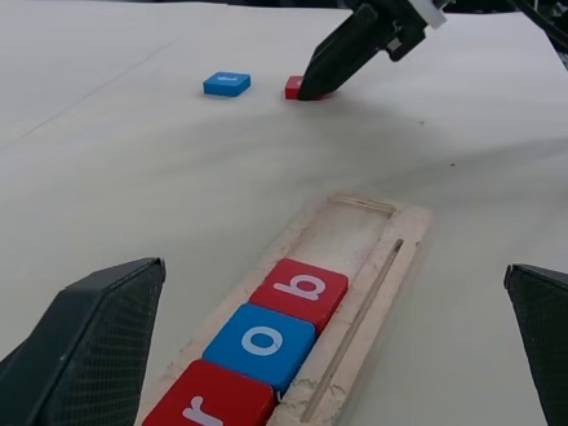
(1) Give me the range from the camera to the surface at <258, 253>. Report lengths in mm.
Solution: Somewhere near 271 millimeters.
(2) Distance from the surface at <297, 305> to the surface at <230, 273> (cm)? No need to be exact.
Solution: Best guess: 6 centimeters.
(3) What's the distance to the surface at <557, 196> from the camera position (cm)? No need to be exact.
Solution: Looks like 31 centimeters.
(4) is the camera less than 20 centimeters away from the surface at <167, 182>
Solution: No
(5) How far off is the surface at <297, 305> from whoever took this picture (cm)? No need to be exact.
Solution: 21 centimeters, roughly.
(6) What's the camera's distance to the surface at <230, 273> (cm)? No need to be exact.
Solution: Roughly 26 centimeters from the viewpoint.
